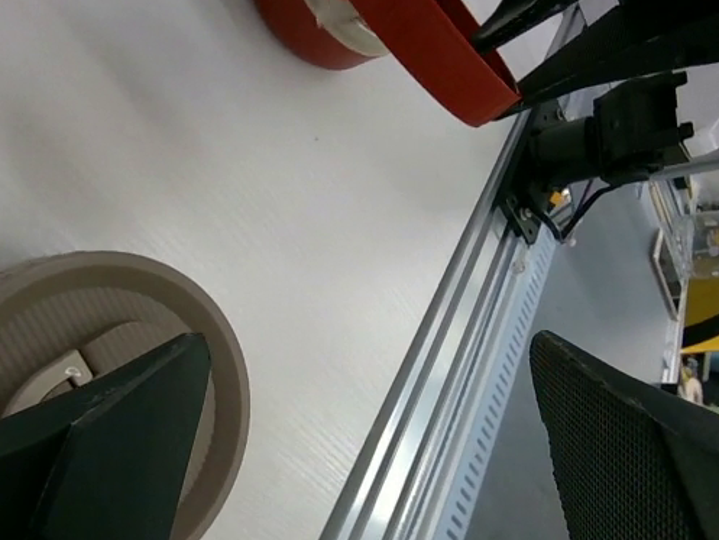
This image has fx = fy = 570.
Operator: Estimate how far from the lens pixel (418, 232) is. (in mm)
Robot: 438 mm
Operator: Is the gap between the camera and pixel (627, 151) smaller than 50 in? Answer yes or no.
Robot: yes
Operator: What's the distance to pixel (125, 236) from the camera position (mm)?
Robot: 261 mm
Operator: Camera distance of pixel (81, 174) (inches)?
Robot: 9.8 in
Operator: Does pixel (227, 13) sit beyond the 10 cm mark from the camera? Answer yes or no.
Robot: yes
